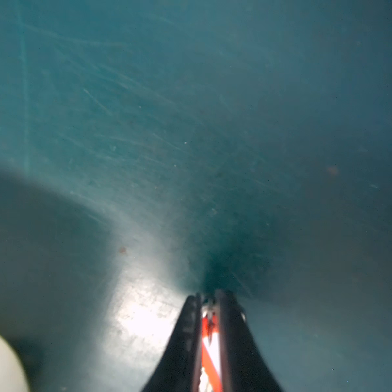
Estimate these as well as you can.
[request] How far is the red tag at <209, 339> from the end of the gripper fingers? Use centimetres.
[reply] 0.8 centimetres.
